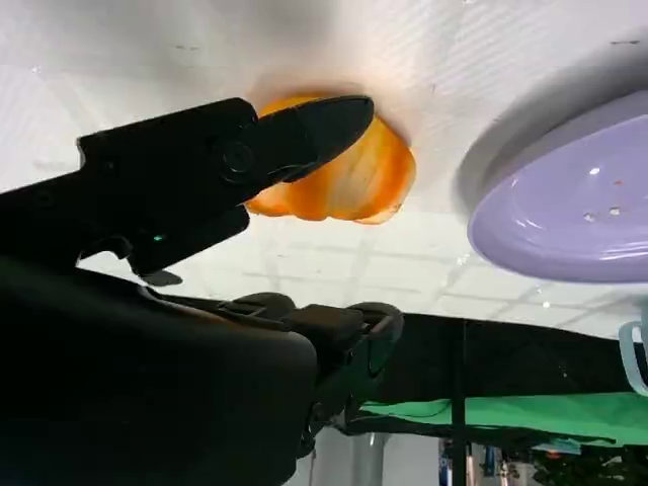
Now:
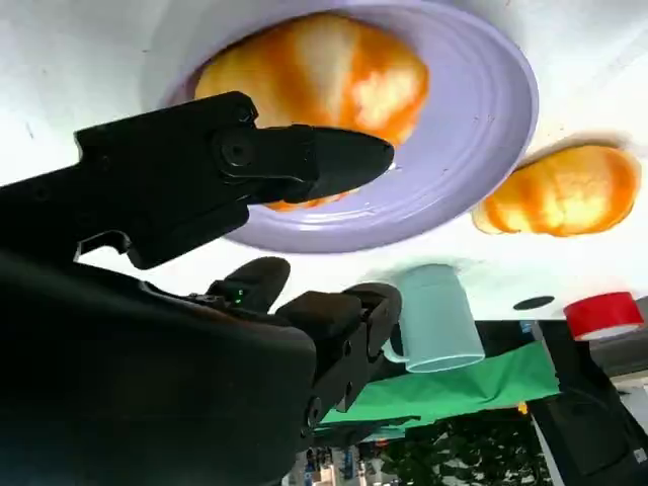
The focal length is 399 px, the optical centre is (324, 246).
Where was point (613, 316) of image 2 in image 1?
out of view
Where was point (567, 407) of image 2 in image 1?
out of view
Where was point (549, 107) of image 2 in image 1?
out of view
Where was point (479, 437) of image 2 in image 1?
out of view
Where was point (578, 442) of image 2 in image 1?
out of view
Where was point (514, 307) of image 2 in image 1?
out of view
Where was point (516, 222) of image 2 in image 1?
out of view
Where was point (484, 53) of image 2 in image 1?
out of view
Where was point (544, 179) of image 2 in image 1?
out of view
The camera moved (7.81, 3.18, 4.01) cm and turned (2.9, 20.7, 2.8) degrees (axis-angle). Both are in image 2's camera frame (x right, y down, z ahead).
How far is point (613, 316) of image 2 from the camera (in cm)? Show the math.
Match in image 1: out of view, so can't triangulate
Depth ≈ 57.8 cm
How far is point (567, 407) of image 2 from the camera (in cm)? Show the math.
Match in image 1: out of view, so can't triangulate
Depth ≈ 119.5 cm
